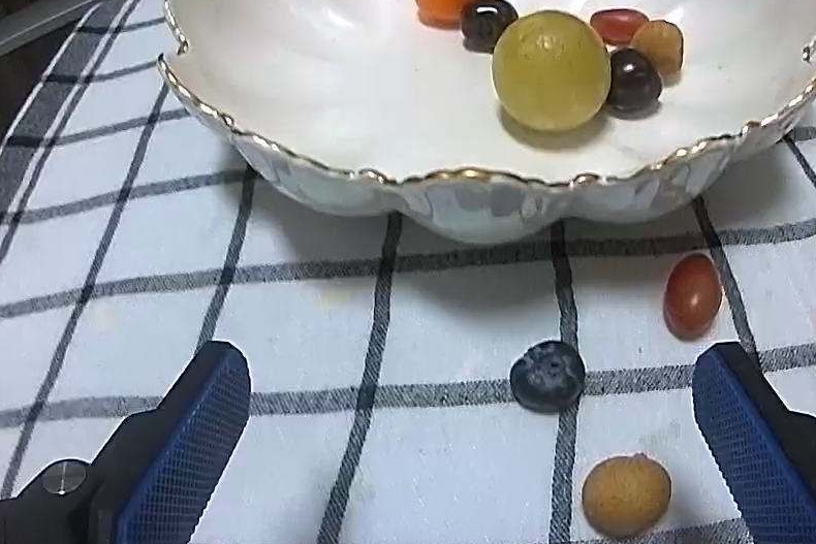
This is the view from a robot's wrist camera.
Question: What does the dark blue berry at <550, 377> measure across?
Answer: 2.2 centimetres

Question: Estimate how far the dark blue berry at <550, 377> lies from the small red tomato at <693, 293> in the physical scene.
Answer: 5.5 centimetres

